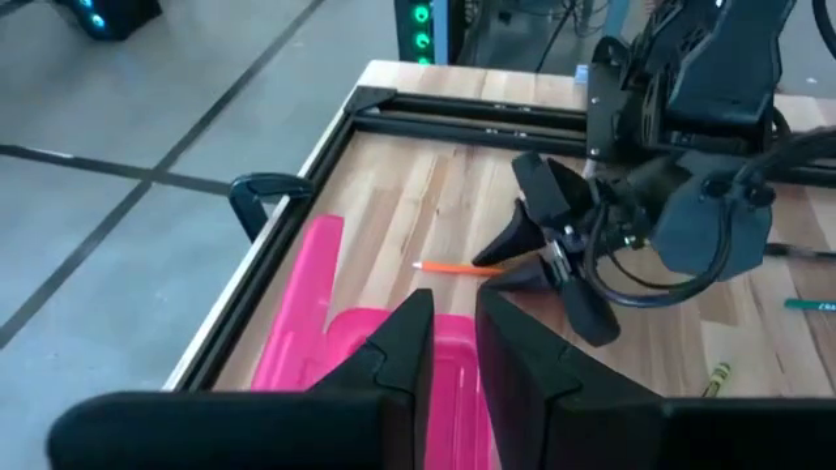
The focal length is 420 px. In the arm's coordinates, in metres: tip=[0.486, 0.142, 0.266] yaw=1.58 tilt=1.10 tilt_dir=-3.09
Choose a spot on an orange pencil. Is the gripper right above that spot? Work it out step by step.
Orange pencil: pixel (427, 266)
Going straight down, the gripper lands: below the image
Error right in the image: about -0.023 m
Error up in the image: about 0.216 m
Image right, in the arm's axes = (cos(yaw), sin(yaw)) = (cos(1.58), sin(1.58)) = (-0.009, 1.000)
Image up, in the arm's axes = (-sin(yaw), cos(yaw)) = (-1.000, -0.009)
Move = error right * image right + error up * image up = -0.023 * (-0.009, 1.000) + 0.216 * (-1.000, -0.009) = (-0.216, -0.025) m
Goal = tip + move = (0.486, 0.142) + (-0.216, -0.025) = (0.270, 0.117) m
Distance to move = sqrt((-0.216)^2 + (-0.025)^2) = 0.217 m
Lined up (within 0.02 m)? 0.217 >= 0.02, so no
